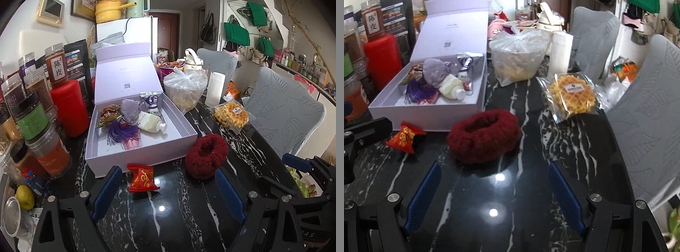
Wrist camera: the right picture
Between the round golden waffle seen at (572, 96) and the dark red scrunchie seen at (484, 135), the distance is 0.178 m.
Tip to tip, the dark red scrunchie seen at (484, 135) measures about 0.105 m.
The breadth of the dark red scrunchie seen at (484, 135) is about 0.073 m.
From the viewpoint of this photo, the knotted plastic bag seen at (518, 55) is 0.366 m away.
